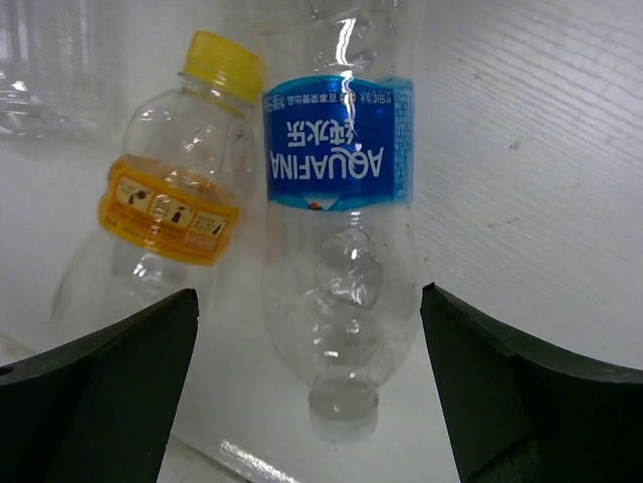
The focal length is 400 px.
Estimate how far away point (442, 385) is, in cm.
12.4
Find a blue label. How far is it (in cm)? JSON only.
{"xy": [338, 131], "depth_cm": 12.9}
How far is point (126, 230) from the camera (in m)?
0.155
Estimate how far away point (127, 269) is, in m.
0.221
